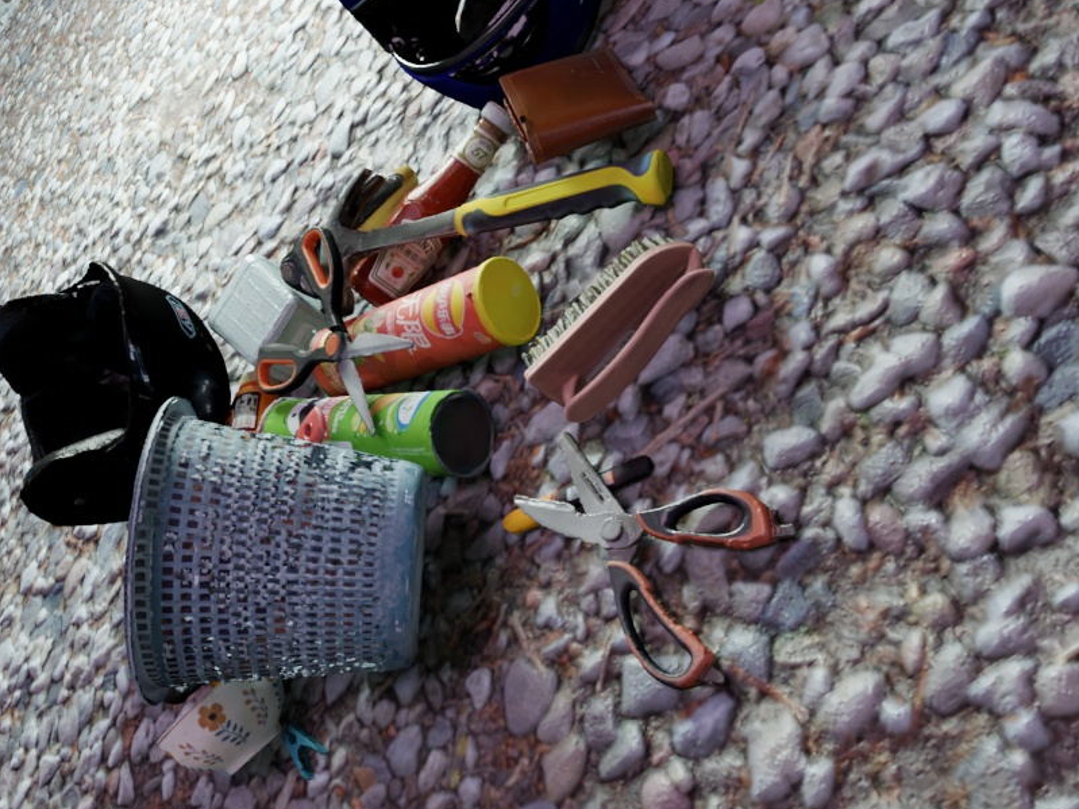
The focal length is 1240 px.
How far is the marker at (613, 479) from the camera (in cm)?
87.4
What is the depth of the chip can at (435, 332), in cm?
104.2
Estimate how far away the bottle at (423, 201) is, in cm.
110.7
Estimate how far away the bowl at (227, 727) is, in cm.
101.3
